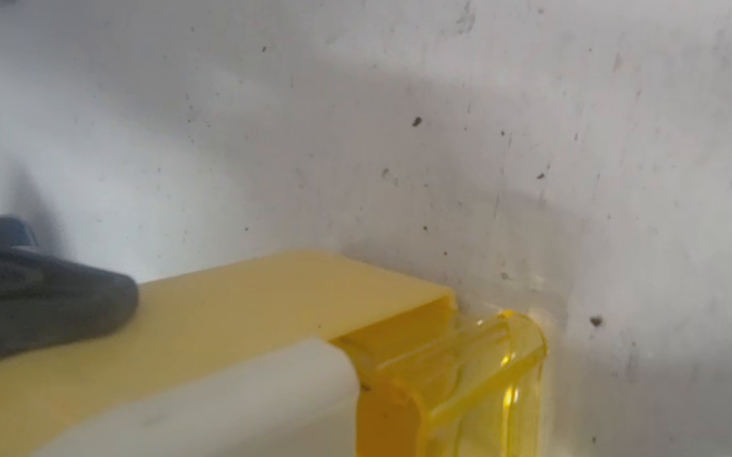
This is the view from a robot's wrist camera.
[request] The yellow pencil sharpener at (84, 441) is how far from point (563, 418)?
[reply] About 7.4 centimetres
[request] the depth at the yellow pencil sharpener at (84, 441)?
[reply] About 8.5 centimetres
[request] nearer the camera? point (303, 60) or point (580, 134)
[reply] Point (580, 134)
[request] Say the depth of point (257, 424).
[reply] About 8.9 centimetres
